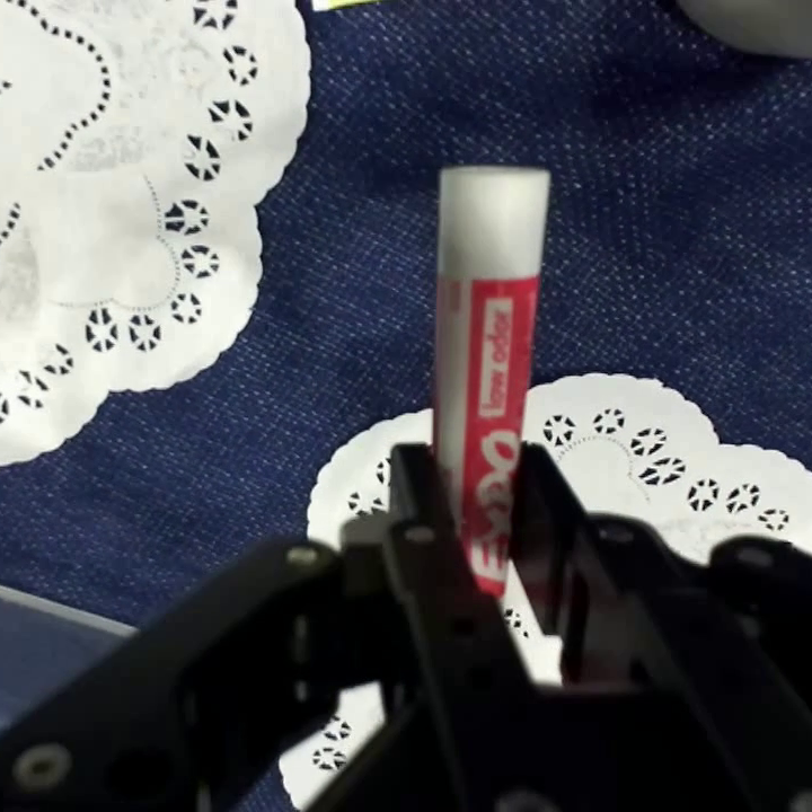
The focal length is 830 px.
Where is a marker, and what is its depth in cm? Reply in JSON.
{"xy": [493, 195], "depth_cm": 13.5}
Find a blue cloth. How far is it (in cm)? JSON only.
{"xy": [788, 261], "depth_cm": 28.7}
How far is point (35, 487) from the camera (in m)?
0.306
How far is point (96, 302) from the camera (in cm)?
27.9
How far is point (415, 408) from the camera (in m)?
0.298
